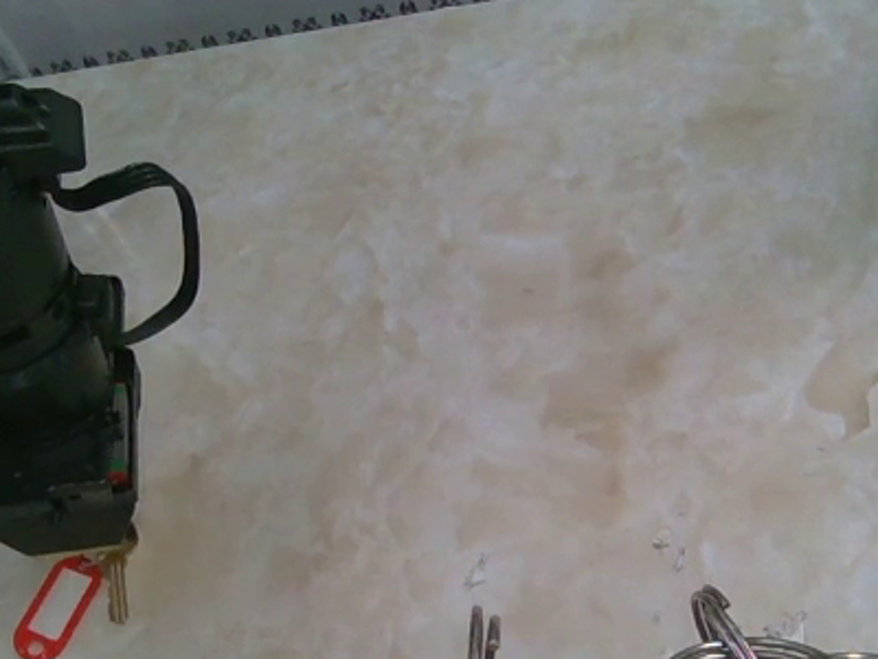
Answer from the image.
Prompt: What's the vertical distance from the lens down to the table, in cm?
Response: 29.4 cm

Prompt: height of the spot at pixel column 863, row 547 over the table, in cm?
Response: 0.0 cm

